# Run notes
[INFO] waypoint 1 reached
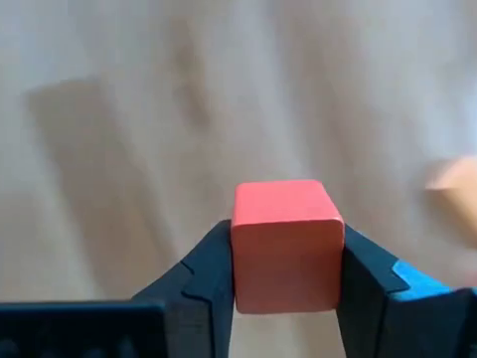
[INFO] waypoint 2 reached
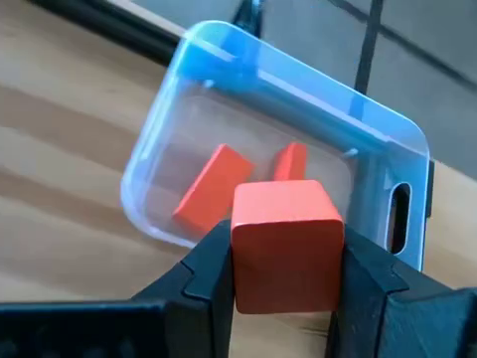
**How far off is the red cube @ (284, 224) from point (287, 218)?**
0.2 centimeters

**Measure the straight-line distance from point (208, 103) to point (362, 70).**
152.6 centimeters

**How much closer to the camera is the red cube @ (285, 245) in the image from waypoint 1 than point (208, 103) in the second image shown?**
19.7 centimeters

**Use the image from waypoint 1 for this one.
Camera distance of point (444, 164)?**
21.0 centimeters

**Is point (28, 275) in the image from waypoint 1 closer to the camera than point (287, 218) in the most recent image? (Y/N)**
N

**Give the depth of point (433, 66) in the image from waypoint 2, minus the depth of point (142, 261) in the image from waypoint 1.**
161.5 centimeters

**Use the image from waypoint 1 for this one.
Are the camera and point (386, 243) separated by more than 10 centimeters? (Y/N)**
Y

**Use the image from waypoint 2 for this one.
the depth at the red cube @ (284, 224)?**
8.4 centimeters

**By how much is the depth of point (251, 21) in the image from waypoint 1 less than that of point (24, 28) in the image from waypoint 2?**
6.0 centimeters

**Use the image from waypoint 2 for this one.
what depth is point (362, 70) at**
158.0 centimeters

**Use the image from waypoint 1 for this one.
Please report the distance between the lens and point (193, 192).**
18.1 centimeters

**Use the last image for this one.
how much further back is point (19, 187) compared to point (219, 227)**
11.9 centimeters

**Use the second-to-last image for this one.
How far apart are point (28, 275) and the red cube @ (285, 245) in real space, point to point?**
14.9 centimeters

